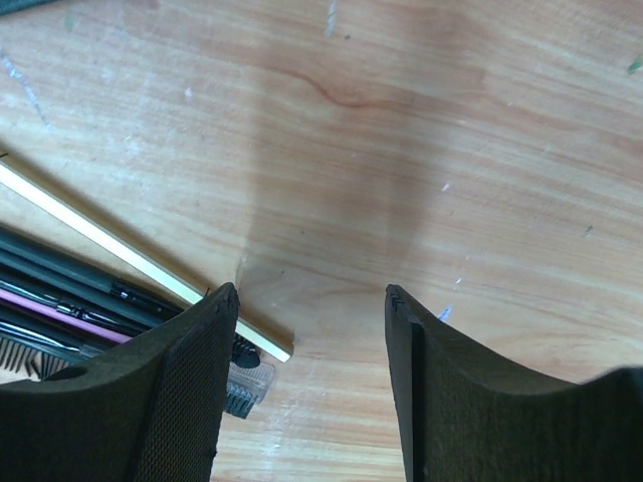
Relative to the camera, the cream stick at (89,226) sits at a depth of 0.14 metres.
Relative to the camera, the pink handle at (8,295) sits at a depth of 0.15 metres.
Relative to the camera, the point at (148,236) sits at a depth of 0.15 metres.
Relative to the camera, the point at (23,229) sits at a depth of 0.14 metres.
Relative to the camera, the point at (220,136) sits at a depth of 0.13 metres.
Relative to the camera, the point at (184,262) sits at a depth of 0.15 metres.
